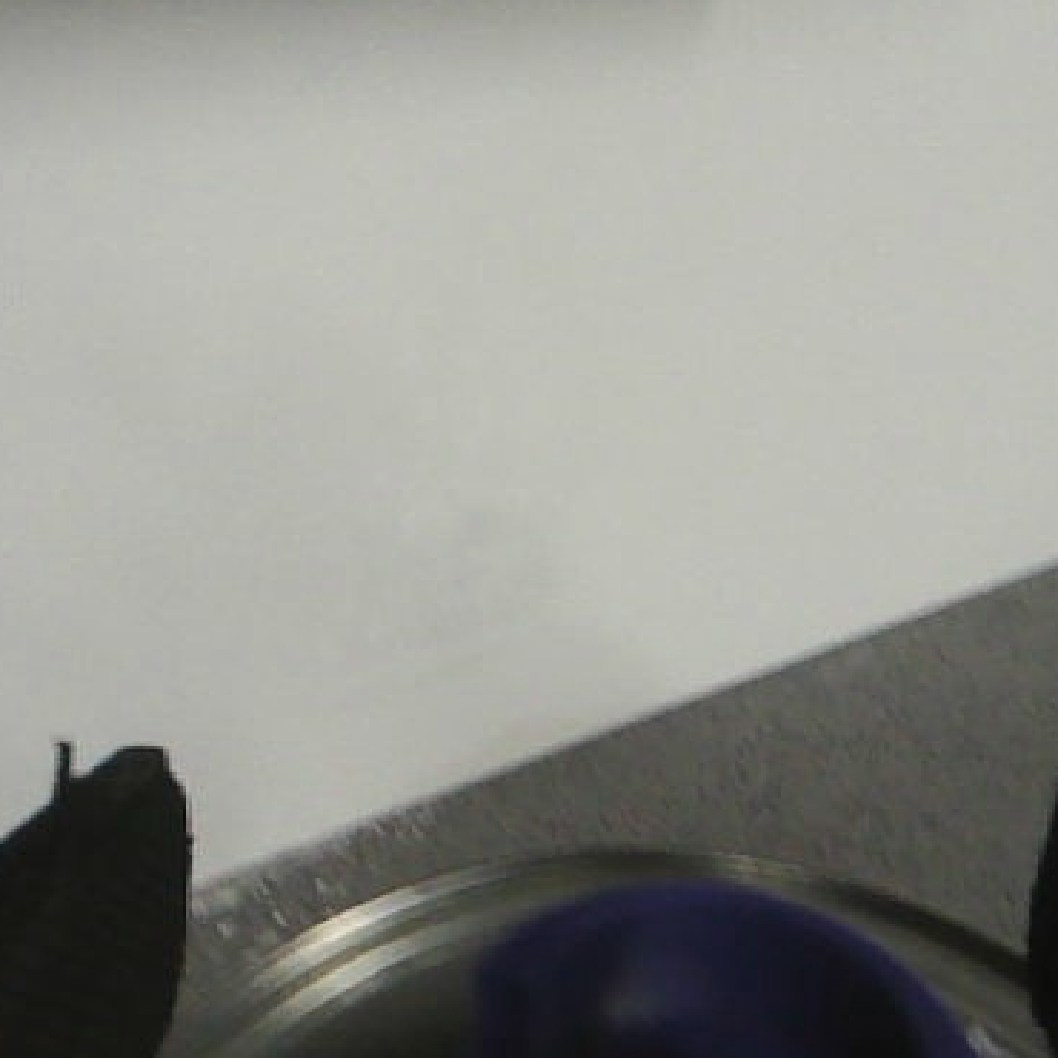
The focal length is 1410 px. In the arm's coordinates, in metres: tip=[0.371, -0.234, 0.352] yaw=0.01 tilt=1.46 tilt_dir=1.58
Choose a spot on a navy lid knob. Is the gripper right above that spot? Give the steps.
Navy lid knob: pixel (693, 1045)
Going straight down, the gripper lands: below the picture
Gap right in the picture: about 0.011 m
Gap up in the picture: about 0.024 m
Picture right, in the arm's axes = (cos(yaw), sin(yaw)) = (cos(0.01), sin(0.01)) = (1.000, 0.010)
Picture up, in the arm's axes = (-sin(yaw), cos(yaw)) = (-0.010, 1.000)
Move = gap right * picture right + gap up * picture up = 0.011 * (1.000, 0.010) + 0.024 * (-0.010, 1.000) = (0.011, 0.024) m
New position = tip + move = (0.371, -0.234) + (0.011, 0.024) = (0.382, -0.210) m
Distance to move = sqrt(0.011^2 + 0.024^2) = 0.026 m
Lined up (within 0.02 m)? 0.026 >= 0.02, so no
